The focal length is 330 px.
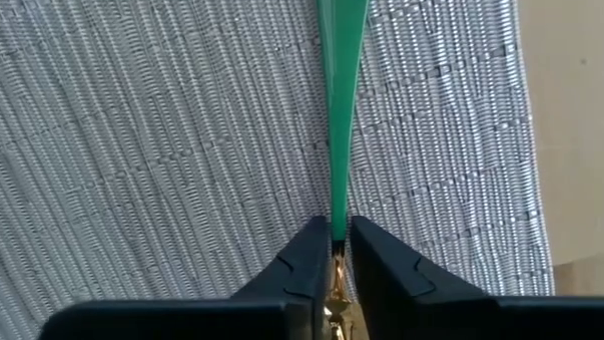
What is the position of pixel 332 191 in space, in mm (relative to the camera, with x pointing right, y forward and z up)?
(8, 88, -6)

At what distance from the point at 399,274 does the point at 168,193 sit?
62 millimetres

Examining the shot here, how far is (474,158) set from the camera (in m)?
0.083

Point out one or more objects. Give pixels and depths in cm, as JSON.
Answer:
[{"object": "green-handled utensil", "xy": [342, 110], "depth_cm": 8.4}, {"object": "mat", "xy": [135, 141], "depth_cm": 8.6}]

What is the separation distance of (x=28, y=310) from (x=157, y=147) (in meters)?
0.067

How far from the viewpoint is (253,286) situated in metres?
0.062

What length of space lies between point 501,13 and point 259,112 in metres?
0.062

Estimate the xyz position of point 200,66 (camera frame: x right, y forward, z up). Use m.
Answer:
(-0.025, 0.080, 0.025)

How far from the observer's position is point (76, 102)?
84mm

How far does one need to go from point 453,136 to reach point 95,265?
0.345ft

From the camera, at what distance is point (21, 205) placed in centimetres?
9.1

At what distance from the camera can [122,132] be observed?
0.086 m

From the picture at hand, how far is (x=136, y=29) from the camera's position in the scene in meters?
0.079

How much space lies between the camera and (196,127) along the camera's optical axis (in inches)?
3.31

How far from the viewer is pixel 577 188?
83mm
